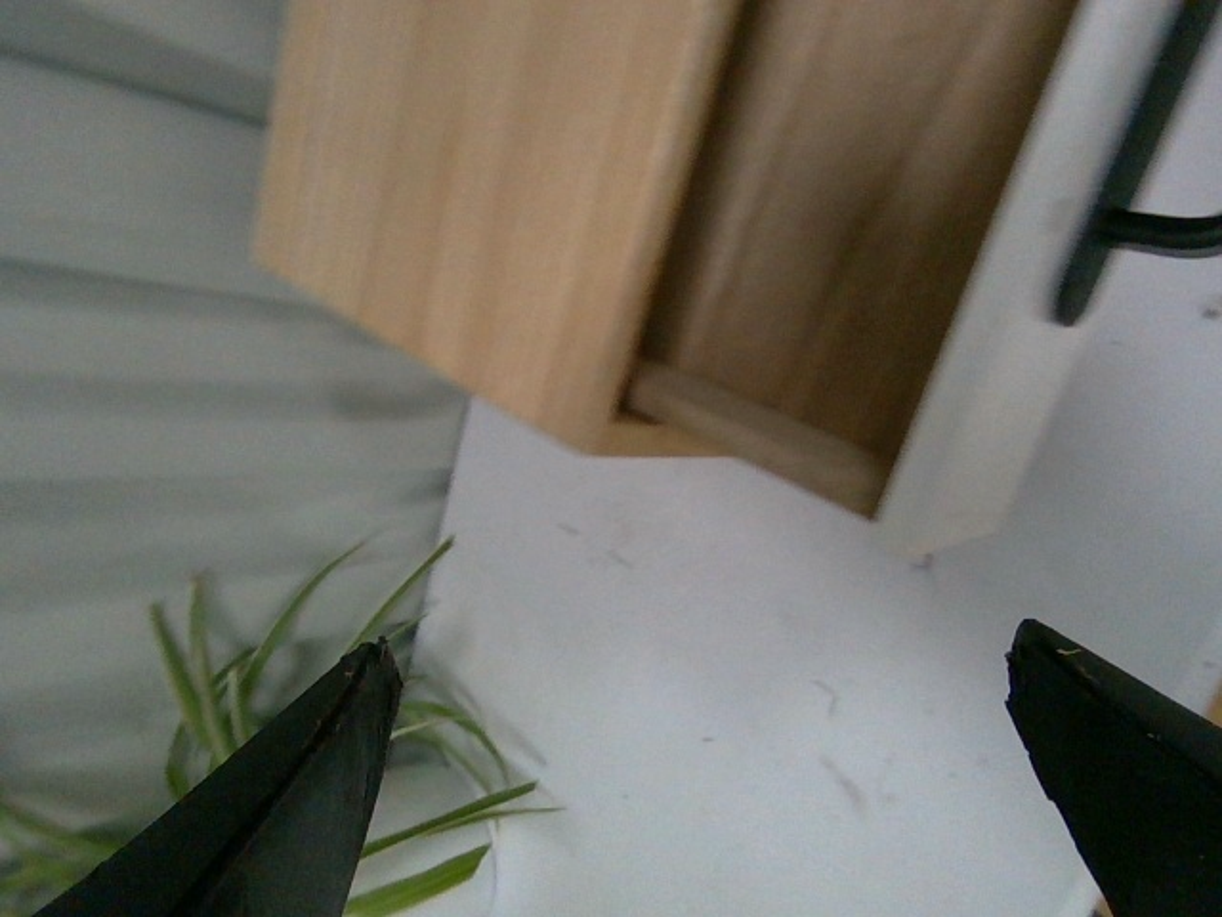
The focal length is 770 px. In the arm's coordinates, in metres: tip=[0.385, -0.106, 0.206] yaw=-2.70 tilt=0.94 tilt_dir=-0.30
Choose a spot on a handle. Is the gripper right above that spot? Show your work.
Handle: at (1114, 228)
Spot straight below the gripper: (1126, 557)
Gap right in the image ≈ 0.029 m
Gap up in the image ≈ 0.079 m
Image right, in the arm's axes = (cos(yaw), sin(yaw)) = (cos(-2.70), sin(-2.70)) = (-0.904, -0.427)
Image up, in the arm's axes = (-sin(yaw), cos(yaw)) = (0.427, -0.904)
Move = gap right × image right + gap up × image up = 0.029 × (-0.904, -0.427) + 0.079 × (0.427, -0.904) = (0.008, -0.084) m
Goal = tip + move = (0.385, -0.106) + (0.008, -0.084) = (0.393, -0.190) m
Length of the move = √(0.008² + (-0.084)²) = 0.084 m
Lined up (within 0.02 m)? 0.084 ≥ 0.02, so no
